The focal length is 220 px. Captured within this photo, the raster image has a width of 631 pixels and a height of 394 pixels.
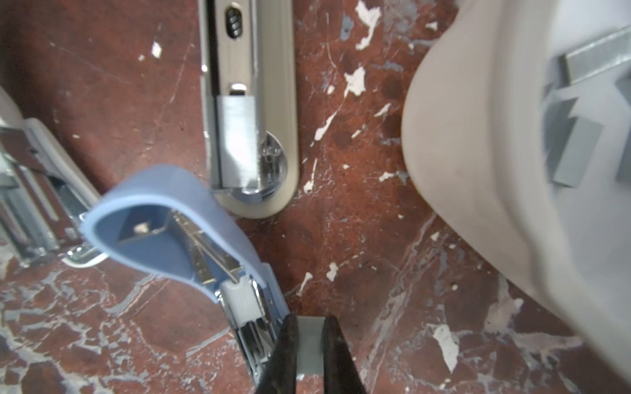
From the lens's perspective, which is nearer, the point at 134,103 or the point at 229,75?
the point at 229,75

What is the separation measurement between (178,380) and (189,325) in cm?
3.0

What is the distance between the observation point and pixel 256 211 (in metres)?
0.096

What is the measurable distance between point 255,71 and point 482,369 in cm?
17.4

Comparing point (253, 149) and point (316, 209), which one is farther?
point (316, 209)

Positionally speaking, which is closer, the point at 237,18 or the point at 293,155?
the point at 237,18

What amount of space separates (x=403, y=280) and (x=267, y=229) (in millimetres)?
71

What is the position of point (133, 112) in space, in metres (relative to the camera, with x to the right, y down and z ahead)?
(-0.073, -0.034, 0.094)

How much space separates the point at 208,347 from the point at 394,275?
9.9 centimetres

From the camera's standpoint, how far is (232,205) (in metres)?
0.097

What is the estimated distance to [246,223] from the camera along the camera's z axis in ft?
0.338

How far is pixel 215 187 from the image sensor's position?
70 mm

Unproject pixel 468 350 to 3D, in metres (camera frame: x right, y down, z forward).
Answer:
(0.086, 0.076, 0.118)

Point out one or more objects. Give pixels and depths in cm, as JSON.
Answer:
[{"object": "strip", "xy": [309, 350], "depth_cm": 8.7}]

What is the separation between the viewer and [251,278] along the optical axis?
89 millimetres

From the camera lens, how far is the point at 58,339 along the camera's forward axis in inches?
4.23

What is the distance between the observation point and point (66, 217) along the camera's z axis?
8.6 centimetres

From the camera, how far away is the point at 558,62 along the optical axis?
0.094 metres
